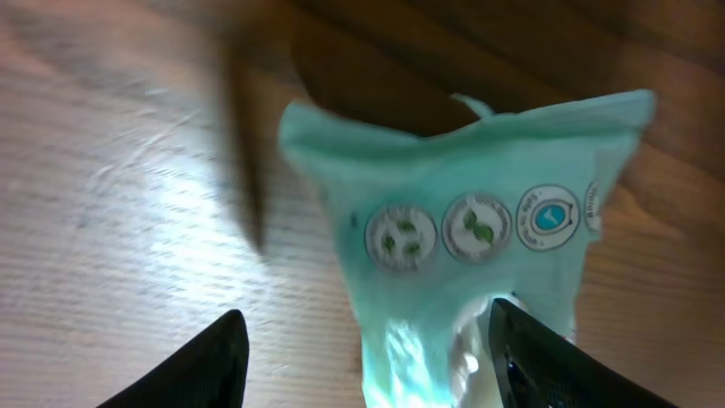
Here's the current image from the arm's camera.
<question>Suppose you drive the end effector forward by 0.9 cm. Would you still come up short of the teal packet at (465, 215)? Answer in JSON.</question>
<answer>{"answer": true}</answer>
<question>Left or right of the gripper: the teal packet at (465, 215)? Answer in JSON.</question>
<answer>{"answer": "right"}</answer>
